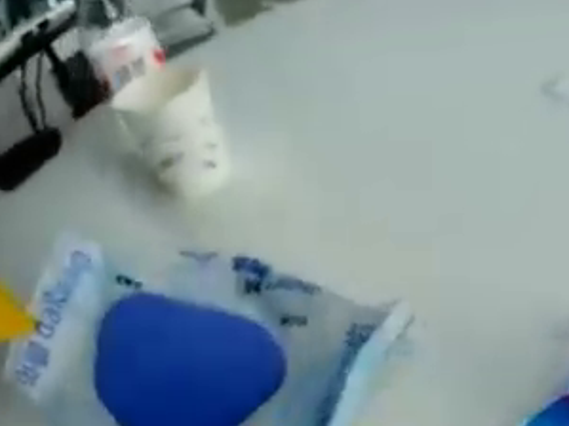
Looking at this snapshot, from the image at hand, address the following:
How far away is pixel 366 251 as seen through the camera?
0.213m

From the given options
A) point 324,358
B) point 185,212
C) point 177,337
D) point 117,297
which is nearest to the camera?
point 324,358

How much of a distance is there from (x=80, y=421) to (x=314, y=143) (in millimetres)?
239

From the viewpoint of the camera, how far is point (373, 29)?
17.70 inches

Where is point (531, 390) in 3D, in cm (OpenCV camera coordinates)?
(10.6, 7.3, 13.7)

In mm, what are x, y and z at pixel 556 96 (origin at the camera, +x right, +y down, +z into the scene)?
(231, -111, 283)

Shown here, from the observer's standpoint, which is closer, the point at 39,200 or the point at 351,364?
the point at 351,364

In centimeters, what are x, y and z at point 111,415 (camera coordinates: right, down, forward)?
(-8.9, 9.9, 17.1)

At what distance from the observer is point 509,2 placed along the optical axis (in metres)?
0.478

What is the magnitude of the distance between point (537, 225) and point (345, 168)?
0.128m

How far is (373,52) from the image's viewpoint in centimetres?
39.8

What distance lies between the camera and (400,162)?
258 mm

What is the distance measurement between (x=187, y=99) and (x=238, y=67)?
0.753ft

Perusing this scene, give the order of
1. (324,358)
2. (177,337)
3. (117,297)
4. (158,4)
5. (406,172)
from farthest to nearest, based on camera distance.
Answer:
1. (158,4)
2. (406,172)
3. (117,297)
4. (177,337)
5. (324,358)

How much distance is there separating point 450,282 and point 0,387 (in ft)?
0.945

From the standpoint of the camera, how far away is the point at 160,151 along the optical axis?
0.256 m

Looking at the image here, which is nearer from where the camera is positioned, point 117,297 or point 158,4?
point 117,297

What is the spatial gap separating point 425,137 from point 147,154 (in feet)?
0.633

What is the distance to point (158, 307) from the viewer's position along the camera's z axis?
0.687 ft

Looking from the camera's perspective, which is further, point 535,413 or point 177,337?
point 177,337

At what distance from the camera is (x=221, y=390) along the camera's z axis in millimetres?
167

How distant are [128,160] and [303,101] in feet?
0.544

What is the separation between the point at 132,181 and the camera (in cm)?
32.3
